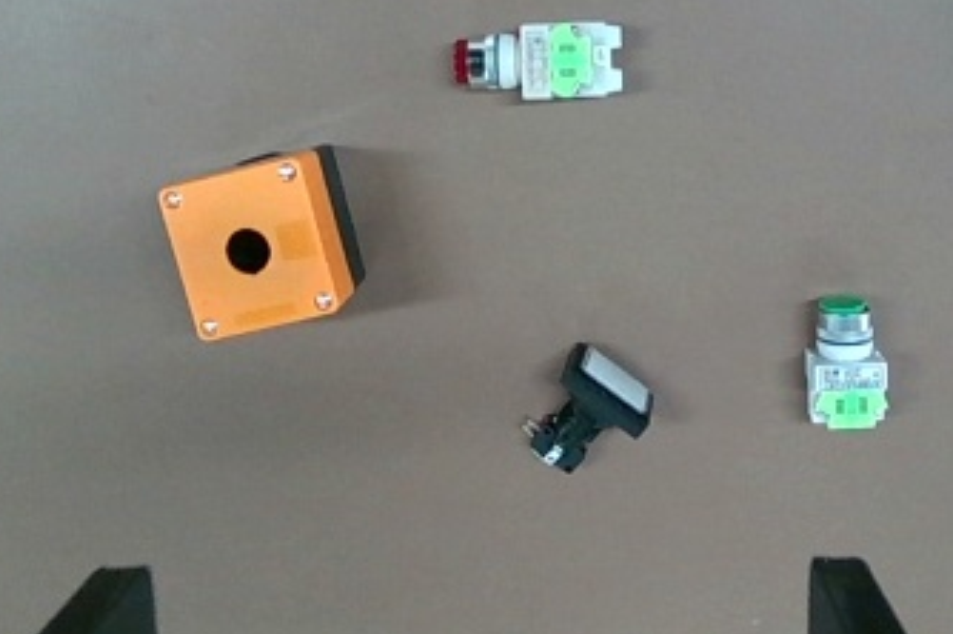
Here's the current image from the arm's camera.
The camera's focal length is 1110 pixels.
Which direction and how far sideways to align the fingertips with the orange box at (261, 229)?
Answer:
131 mm to the left
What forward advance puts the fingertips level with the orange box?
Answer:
357 mm
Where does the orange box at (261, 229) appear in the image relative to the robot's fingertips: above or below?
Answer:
above
